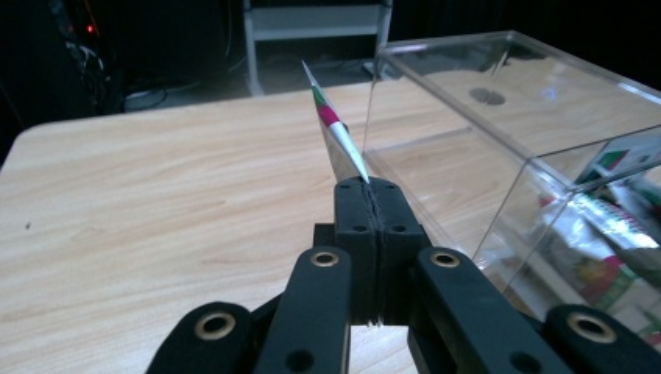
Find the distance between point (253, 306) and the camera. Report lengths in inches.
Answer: 8.7 in.
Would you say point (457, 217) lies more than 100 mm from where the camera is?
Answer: Yes.
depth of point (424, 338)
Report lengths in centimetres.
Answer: 7.3 cm.
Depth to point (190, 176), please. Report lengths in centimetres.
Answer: 30.7 cm.
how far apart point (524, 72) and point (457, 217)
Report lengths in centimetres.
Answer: 18.3 cm.
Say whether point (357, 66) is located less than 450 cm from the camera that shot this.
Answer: Yes.
